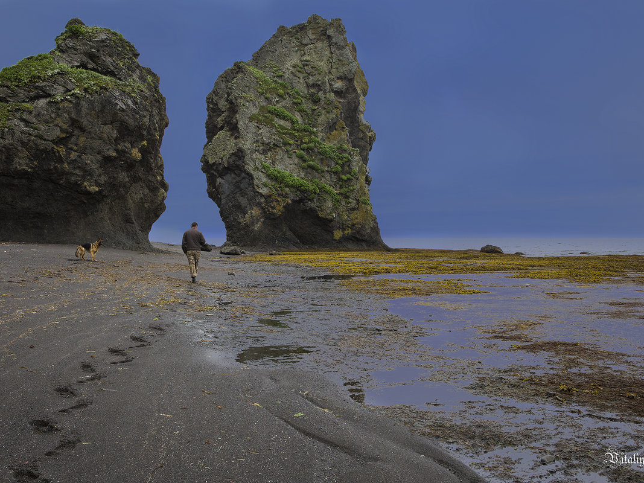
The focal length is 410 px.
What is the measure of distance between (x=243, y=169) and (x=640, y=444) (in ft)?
161

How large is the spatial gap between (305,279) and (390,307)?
7668mm

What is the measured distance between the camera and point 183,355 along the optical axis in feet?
19.8

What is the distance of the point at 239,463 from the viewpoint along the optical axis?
3246 mm

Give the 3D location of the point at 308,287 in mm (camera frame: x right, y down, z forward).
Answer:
(-519, 1789, 15969)

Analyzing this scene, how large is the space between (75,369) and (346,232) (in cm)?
5201

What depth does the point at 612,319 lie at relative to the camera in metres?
10.1

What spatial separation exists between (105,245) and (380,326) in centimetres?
2196

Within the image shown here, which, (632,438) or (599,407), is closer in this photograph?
(632,438)

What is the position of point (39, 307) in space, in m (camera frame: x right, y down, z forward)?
(-5.36, 1.24, 7.71)

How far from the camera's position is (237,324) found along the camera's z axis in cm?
888

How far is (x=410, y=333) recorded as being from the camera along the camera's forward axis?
8.47 metres

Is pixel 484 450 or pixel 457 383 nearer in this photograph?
pixel 484 450

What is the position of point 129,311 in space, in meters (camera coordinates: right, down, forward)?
(-3.98, 1.44, 8.44)

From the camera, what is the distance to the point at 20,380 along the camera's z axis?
4.40m

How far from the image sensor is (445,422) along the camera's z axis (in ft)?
13.9

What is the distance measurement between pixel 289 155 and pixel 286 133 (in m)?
3.32

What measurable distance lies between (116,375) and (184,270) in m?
14.5

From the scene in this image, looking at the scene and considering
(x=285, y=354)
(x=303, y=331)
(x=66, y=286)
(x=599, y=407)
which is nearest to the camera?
(x=599, y=407)

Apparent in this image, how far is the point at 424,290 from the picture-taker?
51.3 feet

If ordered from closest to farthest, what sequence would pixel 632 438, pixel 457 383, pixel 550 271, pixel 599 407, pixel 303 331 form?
1. pixel 632 438
2. pixel 599 407
3. pixel 457 383
4. pixel 303 331
5. pixel 550 271

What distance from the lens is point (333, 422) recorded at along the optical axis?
4066mm

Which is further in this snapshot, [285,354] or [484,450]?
[285,354]
